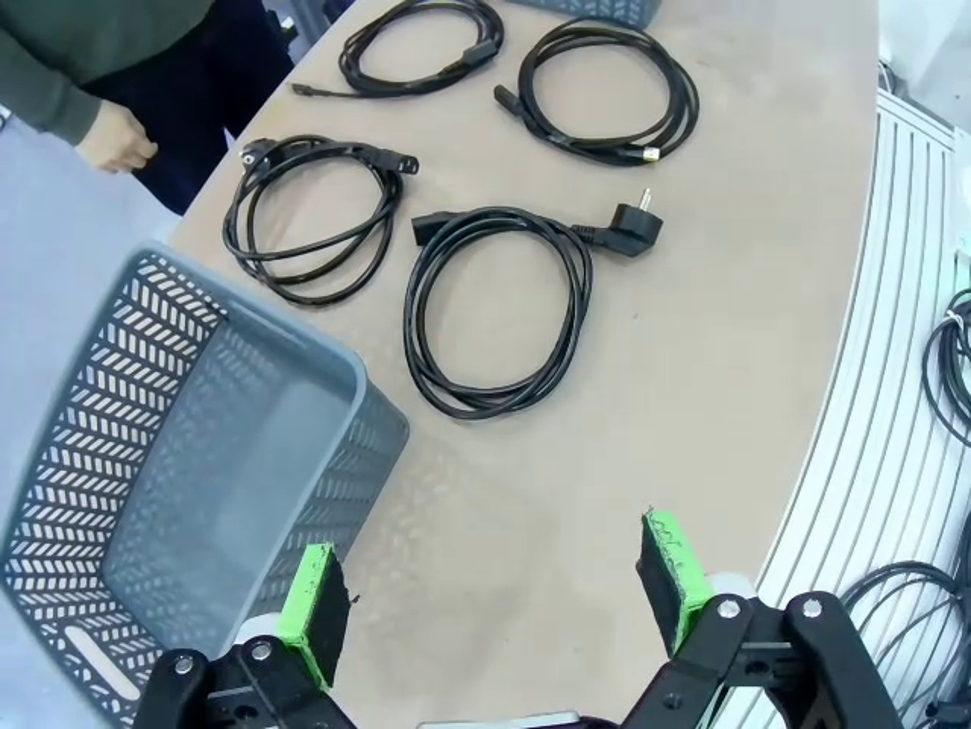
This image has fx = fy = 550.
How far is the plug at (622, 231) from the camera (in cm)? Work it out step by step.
True span ≈ 3.4 cm
Endpoints: (614, 215), (635, 255)
Span in the image = sqrt((635 - 614)^2 + (255 - 215)^2) = 45 px
Distance = focal length * true span / span in the image = 550 * 3.4 / 45 = 41.6 cm
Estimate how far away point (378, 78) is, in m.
0.495
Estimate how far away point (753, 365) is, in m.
0.378
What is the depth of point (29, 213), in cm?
165.7
